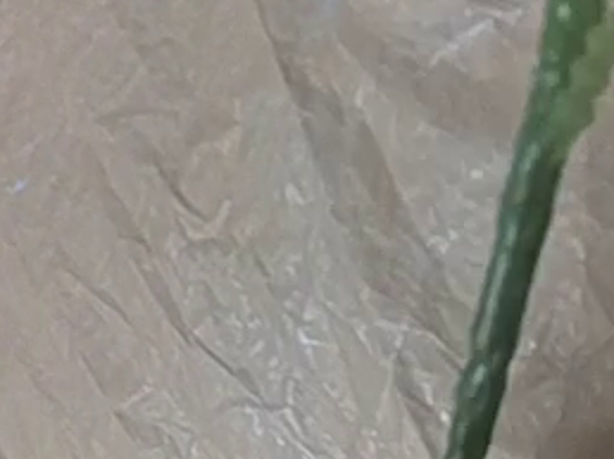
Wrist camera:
What's the z-distance of the surface at column 132, row 229 from the camera? -> About 15.9 centimetres
Does the surface at column 155, row 103 appear closer to the camera than the surface at column 348, row 60 in this picture? Yes or no? -> No
What is the direct line distance between the surface at column 186, row 77 and the surface at column 241, row 269? -> About 3.6 centimetres
depth of the surface at column 82, row 286 -> About 17.2 centimetres
